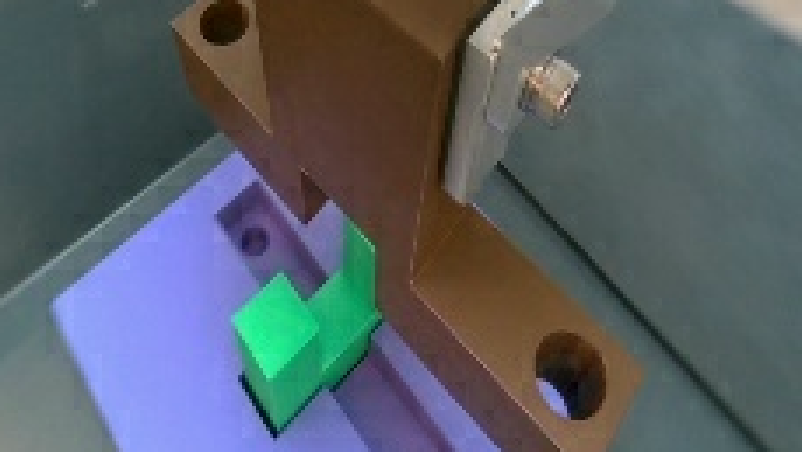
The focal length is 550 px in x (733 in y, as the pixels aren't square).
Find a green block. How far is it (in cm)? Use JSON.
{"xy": [278, 331], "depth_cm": 25.4}
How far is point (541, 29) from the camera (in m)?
0.10
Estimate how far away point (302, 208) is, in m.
0.20
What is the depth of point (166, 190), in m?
0.41
